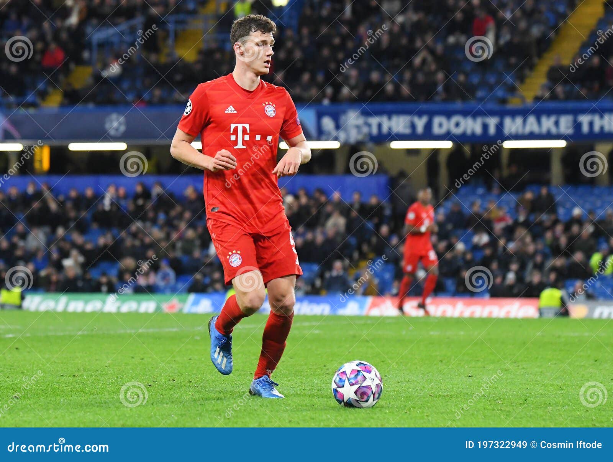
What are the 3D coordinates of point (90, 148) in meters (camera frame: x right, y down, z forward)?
(-5.67, -2.16, 24.83)

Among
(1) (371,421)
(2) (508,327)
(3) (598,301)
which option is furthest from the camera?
(3) (598,301)

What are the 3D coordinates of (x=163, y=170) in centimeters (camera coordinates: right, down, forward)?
(-407, -170, 2689)

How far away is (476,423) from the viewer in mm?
6070

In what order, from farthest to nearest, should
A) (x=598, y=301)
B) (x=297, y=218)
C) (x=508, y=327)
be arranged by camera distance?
(x=297, y=218)
(x=598, y=301)
(x=508, y=327)

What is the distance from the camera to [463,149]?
971 inches

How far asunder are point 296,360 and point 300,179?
45.8 ft

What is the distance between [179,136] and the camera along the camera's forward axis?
7148 mm

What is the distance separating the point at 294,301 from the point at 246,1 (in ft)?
67.2

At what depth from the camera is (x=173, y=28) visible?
88.5 feet

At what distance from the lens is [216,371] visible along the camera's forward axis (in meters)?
9.14

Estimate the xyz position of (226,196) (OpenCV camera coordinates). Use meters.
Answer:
(-0.60, -0.26, 7.10)

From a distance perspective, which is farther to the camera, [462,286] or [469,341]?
[462,286]

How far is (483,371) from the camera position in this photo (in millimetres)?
9297

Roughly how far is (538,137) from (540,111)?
2.01 ft

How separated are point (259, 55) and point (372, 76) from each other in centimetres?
1691

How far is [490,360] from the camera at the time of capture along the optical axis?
10336 millimetres

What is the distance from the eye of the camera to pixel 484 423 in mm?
6090

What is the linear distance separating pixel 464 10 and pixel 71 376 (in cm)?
1870

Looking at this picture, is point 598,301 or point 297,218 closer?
point 598,301

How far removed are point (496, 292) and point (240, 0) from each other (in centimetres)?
1171

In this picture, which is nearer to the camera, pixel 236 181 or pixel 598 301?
pixel 236 181

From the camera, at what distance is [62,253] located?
22.8m
